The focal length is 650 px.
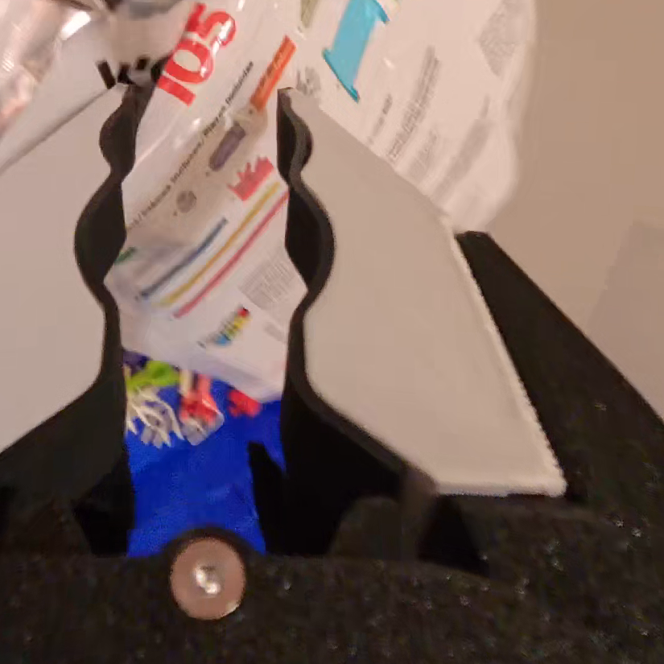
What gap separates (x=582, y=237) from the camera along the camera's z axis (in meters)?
0.482

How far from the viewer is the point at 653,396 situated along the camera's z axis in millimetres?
537

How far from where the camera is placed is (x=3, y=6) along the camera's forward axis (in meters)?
0.107

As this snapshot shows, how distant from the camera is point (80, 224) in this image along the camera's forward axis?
88 millimetres

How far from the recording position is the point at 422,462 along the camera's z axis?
7.2cm

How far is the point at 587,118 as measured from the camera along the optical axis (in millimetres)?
462

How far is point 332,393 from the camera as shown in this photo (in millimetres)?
76

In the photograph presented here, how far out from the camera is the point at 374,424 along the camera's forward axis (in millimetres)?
74
